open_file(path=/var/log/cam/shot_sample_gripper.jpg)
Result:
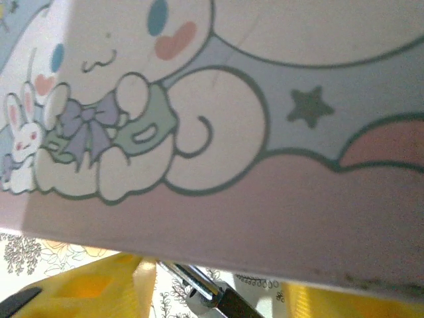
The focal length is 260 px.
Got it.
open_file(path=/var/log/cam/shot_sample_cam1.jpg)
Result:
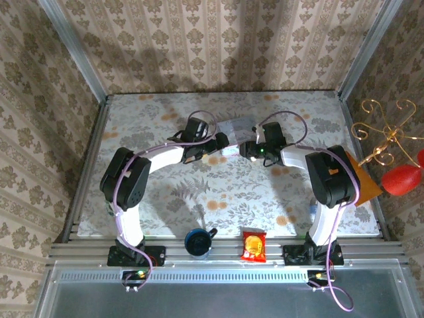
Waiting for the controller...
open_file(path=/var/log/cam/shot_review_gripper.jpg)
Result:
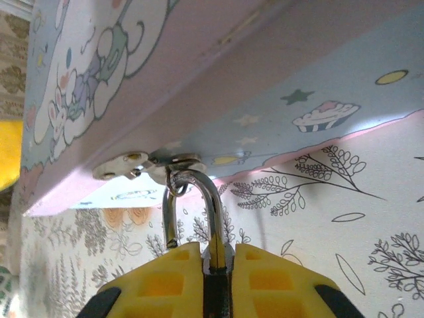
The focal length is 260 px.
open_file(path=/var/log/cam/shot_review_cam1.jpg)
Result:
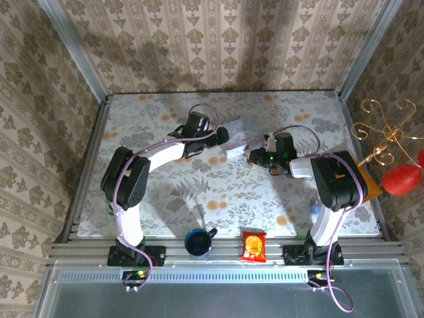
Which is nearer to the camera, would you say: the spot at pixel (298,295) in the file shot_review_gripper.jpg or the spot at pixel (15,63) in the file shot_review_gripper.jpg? The spot at pixel (298,295) in the file shot_review_gripper.jpg
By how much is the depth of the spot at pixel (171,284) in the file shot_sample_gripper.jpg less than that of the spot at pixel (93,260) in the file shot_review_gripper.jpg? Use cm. 10.7 cm
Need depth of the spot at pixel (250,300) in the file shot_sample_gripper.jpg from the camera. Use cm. About 10.6 cm
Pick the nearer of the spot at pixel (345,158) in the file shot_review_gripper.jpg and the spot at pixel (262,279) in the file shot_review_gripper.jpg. The spot at pixel (262,279) in the file shot_review_gripper.jpg
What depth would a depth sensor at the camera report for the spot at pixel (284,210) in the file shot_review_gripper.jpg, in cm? About 10.8 cm
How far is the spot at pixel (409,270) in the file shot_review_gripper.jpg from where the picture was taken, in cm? About 7.6 cm
